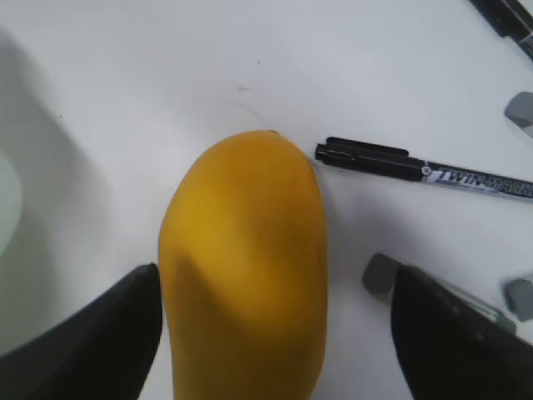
Q1. Looking at the image, how far left or right of the fingertips is the black pen seen at 348,154?
(A) 1.3in to the left
(B) 1.3in to the right
A1. B

Q2. If the gripper moves 5in in the direction it points, is it still short of the black pen seen at 348,154, or not?
(A) Yes
(B) No
A2. B

